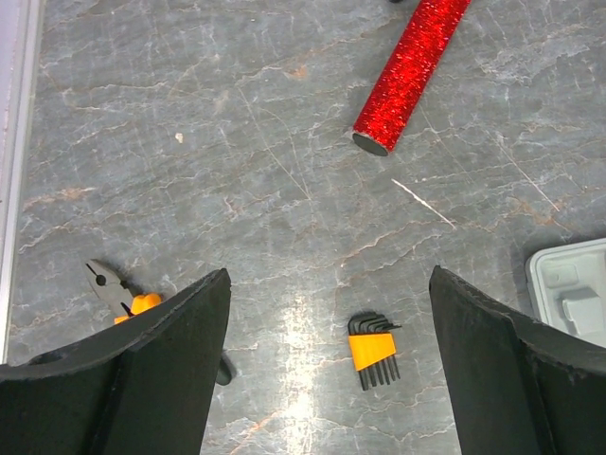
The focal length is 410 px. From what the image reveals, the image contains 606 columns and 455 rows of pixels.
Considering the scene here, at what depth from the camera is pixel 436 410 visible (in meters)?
0.327

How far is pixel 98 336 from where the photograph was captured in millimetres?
92

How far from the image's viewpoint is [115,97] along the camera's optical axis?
16.00 inches

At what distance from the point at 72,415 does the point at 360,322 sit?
29.4cm

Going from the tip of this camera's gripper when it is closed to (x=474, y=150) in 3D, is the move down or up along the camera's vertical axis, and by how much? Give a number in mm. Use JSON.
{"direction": "up", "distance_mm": 87}

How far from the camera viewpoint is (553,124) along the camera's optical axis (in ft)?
1.124

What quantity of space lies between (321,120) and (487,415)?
31.5 cm

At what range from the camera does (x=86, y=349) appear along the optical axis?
0.270ft

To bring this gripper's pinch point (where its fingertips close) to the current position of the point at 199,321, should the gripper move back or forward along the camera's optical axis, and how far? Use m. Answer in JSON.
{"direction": "back", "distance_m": 0.034}

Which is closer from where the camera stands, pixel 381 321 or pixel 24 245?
pixel 381 321

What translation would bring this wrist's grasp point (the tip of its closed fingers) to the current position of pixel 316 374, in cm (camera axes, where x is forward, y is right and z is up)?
(19.6, 0.2, -10.5)

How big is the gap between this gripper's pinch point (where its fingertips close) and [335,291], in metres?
0.206

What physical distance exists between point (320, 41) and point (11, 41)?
323 mm

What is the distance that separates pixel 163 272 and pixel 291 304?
0.119 metres

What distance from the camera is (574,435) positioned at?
5.9 centimetres

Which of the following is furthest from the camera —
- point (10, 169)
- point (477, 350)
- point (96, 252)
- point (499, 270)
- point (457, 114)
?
point (10, 169)

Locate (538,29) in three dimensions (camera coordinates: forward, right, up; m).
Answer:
(0.356, 0.214, 0.180)

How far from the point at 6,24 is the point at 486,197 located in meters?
0.511

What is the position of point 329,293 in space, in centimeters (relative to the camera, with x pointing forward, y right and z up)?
(35.2, 2.4, -5.7)

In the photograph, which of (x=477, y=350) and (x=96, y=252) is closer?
(x=477, y=350)

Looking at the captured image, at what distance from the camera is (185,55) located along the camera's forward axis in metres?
0.402

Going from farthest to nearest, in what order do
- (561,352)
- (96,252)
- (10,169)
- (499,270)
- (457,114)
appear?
1. (10,169)
2. (96,252)
3. (457,114)
4. (499,270)
5. (561,352)

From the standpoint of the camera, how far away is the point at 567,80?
346 mm

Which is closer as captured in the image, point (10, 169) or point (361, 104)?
point (361, 104)

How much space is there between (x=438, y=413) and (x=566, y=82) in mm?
308

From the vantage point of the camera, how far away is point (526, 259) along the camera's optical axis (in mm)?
331

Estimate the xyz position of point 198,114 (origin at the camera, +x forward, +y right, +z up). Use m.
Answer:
(0.392, -0.097, 0.106)
